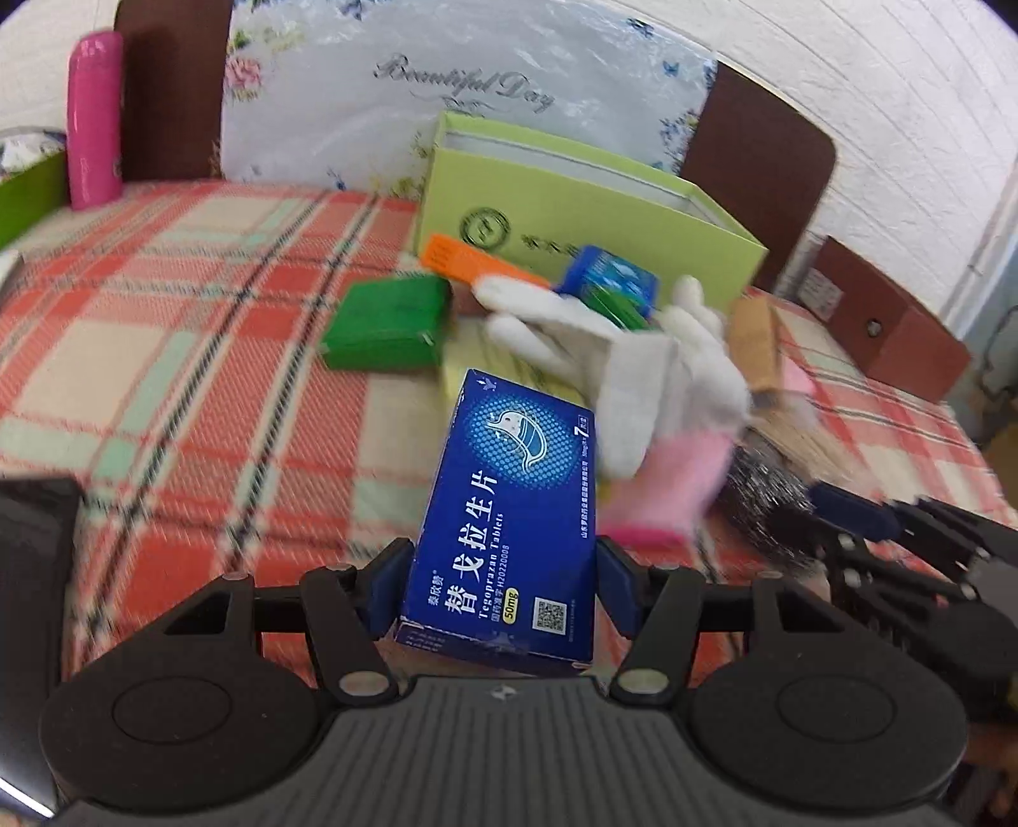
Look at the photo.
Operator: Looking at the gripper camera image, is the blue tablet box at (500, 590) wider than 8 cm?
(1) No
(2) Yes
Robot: 1
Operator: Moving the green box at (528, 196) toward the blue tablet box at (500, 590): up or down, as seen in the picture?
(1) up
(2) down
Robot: 2
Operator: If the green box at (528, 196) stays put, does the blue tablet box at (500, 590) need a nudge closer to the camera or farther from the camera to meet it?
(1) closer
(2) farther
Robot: 2
